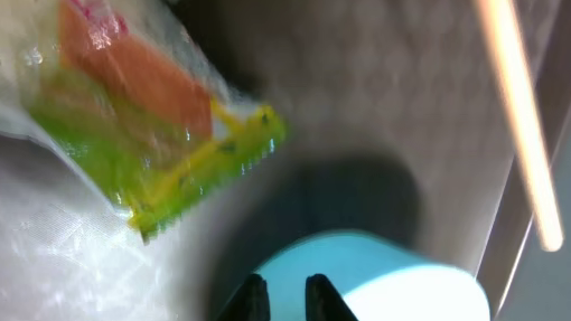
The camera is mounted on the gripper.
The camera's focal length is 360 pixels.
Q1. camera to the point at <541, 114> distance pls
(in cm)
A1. 19.2 centimeters.

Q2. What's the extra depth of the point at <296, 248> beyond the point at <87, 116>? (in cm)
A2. 5.4 centimeters.

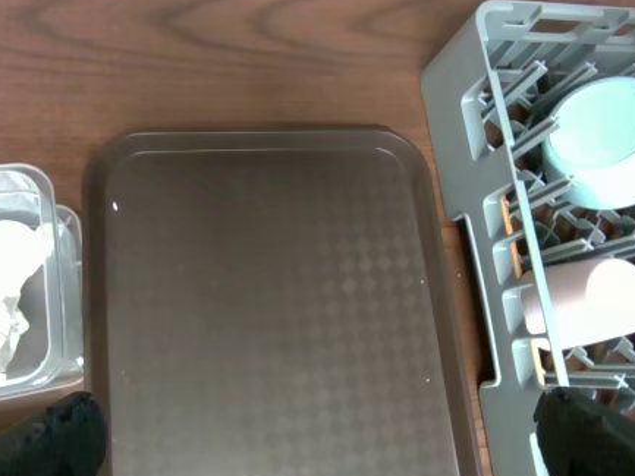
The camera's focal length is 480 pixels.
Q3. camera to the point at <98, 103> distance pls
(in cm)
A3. 41.0 centimeters.

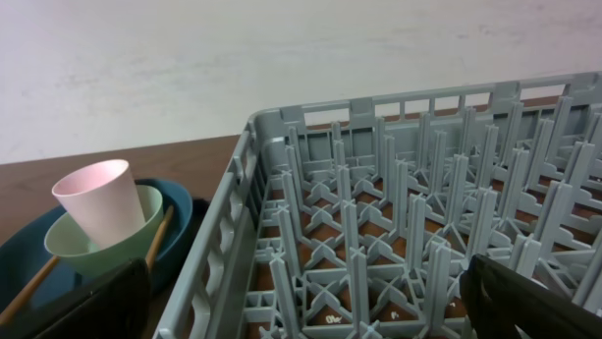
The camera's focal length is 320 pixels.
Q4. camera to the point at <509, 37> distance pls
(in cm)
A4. 52.1 centimeters.

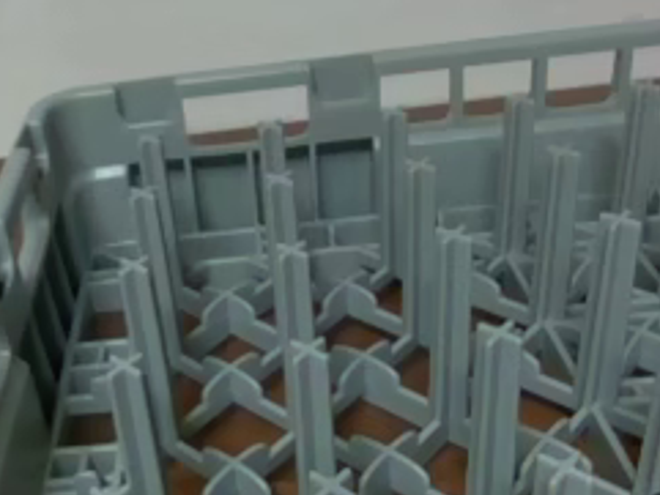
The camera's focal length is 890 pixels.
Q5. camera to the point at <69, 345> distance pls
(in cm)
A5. 38.1 centimeters.

